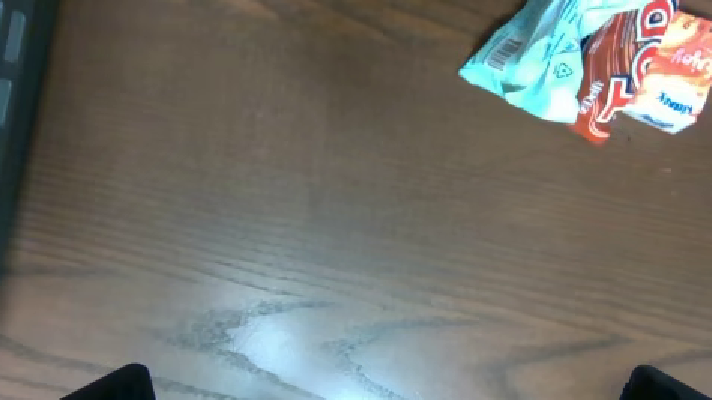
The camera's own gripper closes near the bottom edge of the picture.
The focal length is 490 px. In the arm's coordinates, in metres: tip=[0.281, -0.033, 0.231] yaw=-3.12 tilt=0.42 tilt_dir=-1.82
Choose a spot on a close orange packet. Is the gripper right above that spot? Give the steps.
Close orange packet: pixel (669, 101)
Spot straight below the gripper: (343, 251)
Offset right in the image ≈ 0.208 m
Offset up in the image ≈ 0.101 m
Image right, in the arm's axes = (cos(yaw), sin(yaw)) = (cos(-3.12), sin(-3.12)) = (-1.000, -0.022)
Image up, in the arm's axes = (-sin(yaw), cos(yaw)) = (0.022, -1.000)
Move = offset right × image right + offset up × image up = 0.208 × (-1.000, -0.022) + 0.101 × (0.022, -1.000) = (-0.206, -0.106) m
Target = tip + move = (0.281, -0.033) + (-0.206, -0.106) = (0.075, -0.139) m
Length of the move = √((-0.206)² + (-0.106)²) = 0.232 m
Lined up (within 0.02 m)? 0.232 ≥ 0.02, so no
